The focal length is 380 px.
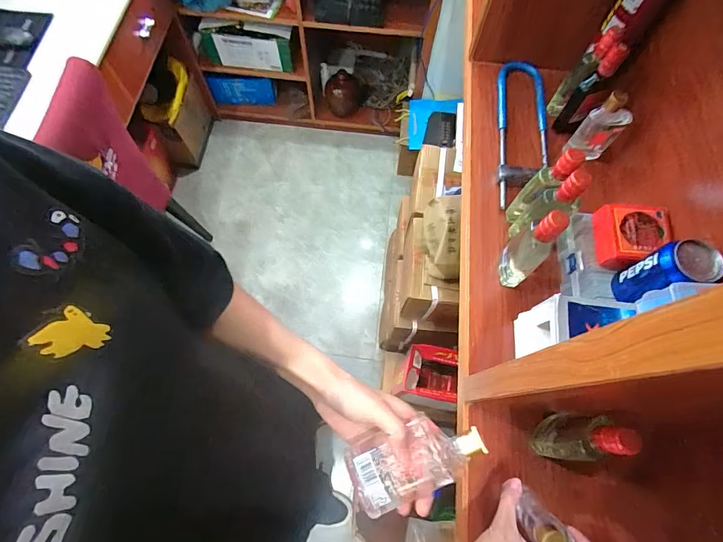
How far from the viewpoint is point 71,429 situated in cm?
17.5

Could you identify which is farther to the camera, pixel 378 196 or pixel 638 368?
pixel 378 196

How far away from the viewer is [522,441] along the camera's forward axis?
1.678 feet

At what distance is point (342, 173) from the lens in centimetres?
190.4

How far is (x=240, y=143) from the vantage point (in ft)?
6.56

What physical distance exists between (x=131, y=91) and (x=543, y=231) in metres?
1.36

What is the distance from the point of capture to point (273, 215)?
5.931 feet

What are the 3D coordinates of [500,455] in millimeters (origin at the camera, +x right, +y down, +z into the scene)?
(183, 244, 505)

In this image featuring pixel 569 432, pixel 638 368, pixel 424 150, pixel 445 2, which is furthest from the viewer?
pixel 445 2

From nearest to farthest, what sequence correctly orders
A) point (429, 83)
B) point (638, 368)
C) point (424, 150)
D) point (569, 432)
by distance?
point (638, 368) → point (569, 432) → point (424, 150) → point (429, 83)

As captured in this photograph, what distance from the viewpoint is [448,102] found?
1650mm

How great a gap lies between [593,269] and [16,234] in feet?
2.01

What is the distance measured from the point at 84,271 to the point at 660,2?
769 mm

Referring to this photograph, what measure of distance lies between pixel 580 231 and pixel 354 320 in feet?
3.96

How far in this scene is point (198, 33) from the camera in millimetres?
1604

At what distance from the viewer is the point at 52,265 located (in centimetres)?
20.1

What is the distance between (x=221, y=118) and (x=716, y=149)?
2083mm

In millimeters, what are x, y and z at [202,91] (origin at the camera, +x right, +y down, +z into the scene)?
(-810, -913, 1947)

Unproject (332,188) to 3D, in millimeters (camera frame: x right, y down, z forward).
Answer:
(-143, -404, 1877)

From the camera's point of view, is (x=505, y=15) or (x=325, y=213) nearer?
(x=505, y=15)

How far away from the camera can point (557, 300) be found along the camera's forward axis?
0.46 metres

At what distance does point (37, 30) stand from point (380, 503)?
149.4 cm

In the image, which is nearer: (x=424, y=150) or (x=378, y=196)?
(x=424, y=150)
